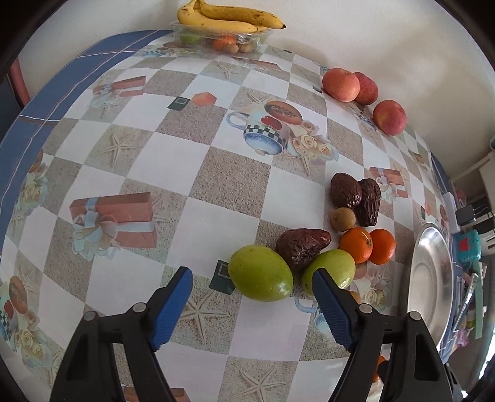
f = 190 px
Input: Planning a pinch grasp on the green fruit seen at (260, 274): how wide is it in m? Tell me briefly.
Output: About 0.038 metres across.
